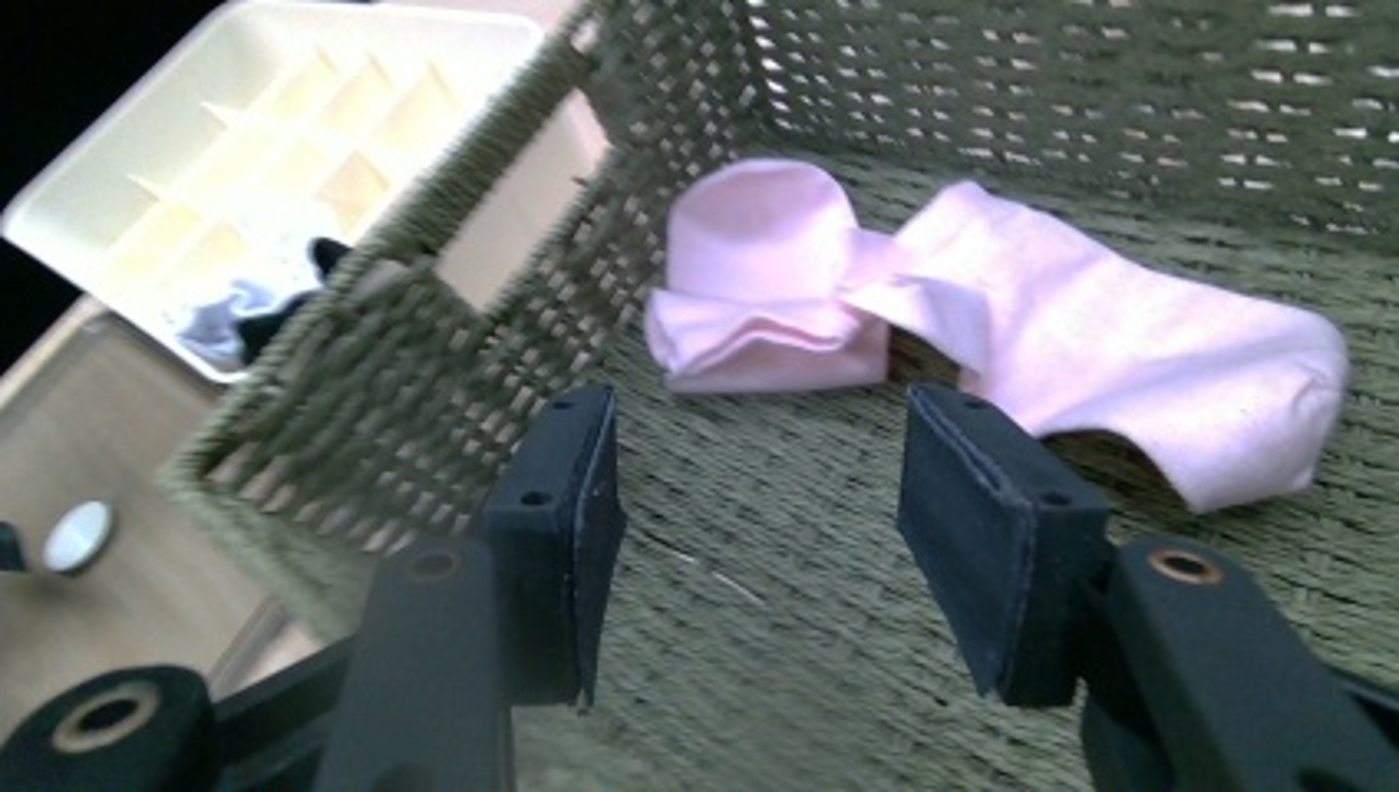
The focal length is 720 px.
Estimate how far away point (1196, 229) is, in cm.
24.1
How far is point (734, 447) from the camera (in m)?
0.256
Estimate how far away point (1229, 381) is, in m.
0.185
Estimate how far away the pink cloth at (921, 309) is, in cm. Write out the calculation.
Physical span ~ 21.3 cm
Edges: (670, 251), (1339, 406)
Span in the image = sqrt((1339 - 670)**2 + (406 - 251)**2) = 687 px
Distance from the camera = focal length * physical span / span in the image = 720 * 21.3 / 687 = 22.3 cm
